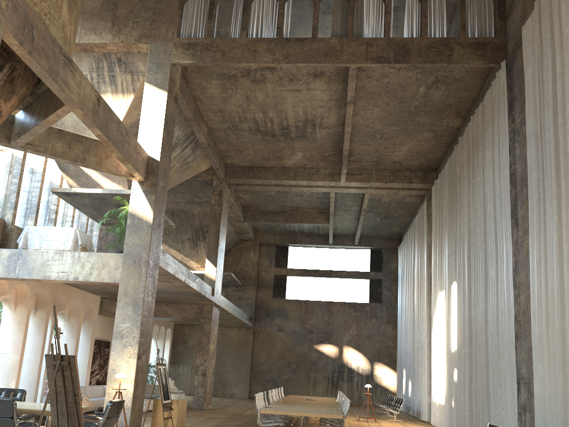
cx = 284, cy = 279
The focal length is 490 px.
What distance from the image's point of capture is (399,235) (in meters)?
27.0

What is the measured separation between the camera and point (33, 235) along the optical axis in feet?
41.2

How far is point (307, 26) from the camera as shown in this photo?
17368 millimetres

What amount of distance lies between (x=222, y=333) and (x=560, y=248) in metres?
21.2

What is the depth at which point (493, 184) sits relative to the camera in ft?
37.2

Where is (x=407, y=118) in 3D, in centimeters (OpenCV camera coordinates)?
(376, -493, 1493)

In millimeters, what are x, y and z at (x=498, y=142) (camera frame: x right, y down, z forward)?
(4882, -3120, 11129)

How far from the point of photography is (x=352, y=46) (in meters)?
11.7

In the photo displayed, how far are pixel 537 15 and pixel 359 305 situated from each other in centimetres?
1922

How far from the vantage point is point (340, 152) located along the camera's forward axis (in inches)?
689

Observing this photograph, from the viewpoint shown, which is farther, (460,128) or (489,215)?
(460,128)

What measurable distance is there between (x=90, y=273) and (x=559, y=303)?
9.73 m

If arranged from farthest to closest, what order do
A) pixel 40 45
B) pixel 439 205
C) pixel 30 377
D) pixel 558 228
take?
1. pixel 439 205
2. pixel 30 377
3. pixel 558 228
4. pixel 40 45

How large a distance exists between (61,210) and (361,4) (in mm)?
47912

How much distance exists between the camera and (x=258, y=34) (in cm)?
1233

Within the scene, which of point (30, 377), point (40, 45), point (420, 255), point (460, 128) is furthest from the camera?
point (420, 255)

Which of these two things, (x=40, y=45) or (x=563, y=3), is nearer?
(x=40, y=45)

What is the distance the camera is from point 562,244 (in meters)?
7.92

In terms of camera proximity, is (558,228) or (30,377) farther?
(30,377)

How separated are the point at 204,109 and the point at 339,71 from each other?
180 inches

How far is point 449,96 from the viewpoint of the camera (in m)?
13.7

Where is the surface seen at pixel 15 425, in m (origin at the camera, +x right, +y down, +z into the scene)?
(-3.88, 2.10, 7.05)

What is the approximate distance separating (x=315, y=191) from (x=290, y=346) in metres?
10.3
